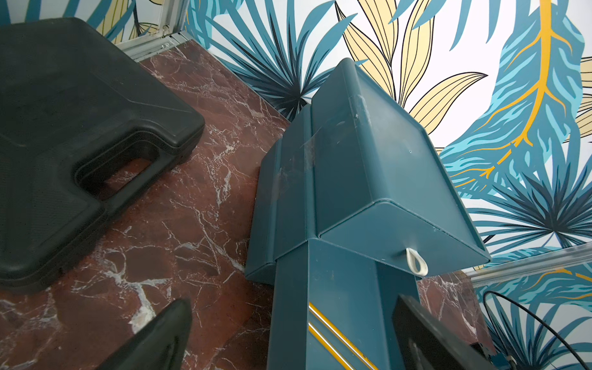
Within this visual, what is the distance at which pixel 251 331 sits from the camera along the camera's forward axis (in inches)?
10.50

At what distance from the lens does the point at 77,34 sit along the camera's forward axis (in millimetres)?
240

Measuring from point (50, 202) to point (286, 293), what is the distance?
201mm

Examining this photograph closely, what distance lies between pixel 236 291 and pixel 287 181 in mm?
149

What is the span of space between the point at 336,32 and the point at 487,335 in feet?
2.954

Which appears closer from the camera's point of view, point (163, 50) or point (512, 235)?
point (163, 50)

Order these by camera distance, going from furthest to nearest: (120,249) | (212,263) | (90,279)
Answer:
(212,263) > (120,249) > (90,279)

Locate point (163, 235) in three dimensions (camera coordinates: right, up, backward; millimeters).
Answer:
(-160, -57, -258)

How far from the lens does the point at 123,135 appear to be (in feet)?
0.736

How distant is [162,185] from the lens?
0.932ft

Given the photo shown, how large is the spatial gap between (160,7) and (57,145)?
0.427 metres

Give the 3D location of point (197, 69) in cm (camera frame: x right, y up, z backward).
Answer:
(-20.0, 22.1, -43.5)

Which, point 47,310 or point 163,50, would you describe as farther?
point 163,50

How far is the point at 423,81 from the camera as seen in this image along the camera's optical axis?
469 millimetres

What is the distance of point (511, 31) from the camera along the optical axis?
1.292 feet

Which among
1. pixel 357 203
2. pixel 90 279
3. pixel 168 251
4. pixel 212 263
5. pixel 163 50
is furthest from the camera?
pixel 163 50

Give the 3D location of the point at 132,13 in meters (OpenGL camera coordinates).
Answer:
(-0.306, 0.300, -0.396)

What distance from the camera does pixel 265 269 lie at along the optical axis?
254mm

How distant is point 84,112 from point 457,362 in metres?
0.313

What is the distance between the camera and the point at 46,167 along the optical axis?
171mm

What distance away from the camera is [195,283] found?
0.833 ft

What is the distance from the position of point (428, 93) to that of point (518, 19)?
0.162 metres

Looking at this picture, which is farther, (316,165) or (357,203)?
(316,165)
